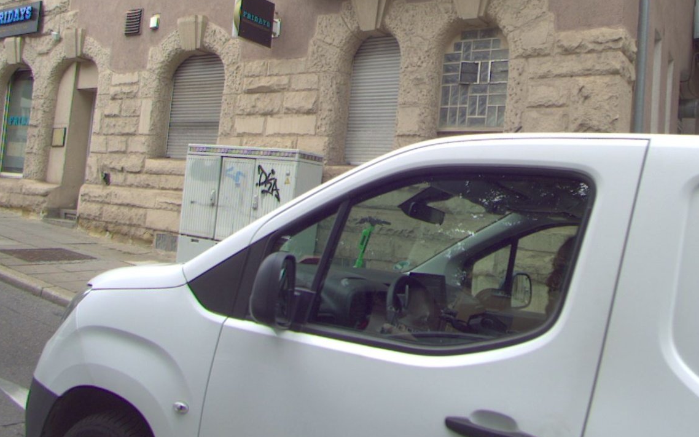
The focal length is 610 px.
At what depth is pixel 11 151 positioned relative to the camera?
13.9m

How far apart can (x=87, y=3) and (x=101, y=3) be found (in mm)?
483

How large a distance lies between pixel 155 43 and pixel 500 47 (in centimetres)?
624

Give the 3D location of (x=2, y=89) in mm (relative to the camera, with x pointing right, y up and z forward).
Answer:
(-7453, 2708, 13793)

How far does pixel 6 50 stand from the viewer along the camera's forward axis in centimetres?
1332

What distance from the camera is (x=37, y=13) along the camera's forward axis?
12.5 m

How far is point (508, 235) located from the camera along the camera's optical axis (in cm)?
299

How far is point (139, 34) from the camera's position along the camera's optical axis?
35.0ft

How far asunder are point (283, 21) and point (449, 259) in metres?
6.36

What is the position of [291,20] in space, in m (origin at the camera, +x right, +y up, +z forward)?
(-0.80, 2.70, 8.57)

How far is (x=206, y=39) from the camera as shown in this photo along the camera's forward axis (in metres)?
9.65

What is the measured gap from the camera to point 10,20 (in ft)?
43.0

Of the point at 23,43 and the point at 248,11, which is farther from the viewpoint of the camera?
the point at 23,43

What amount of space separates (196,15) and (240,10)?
78.4 inches

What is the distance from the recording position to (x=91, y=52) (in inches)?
456

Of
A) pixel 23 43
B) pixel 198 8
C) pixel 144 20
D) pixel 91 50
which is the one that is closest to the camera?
pixel 198 8

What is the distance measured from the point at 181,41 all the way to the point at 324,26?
2.98m

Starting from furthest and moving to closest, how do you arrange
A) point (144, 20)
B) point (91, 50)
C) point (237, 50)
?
point (91, 50), point (144, 20), point (237, 50)

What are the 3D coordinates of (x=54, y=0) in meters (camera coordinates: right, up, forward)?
(-5.76, 4.13, 12.35)

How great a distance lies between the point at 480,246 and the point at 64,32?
11.4 m

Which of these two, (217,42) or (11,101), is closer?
(217,42)

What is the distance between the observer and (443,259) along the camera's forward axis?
10.6 feet

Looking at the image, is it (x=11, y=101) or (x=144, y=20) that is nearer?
(x=144, y=20)
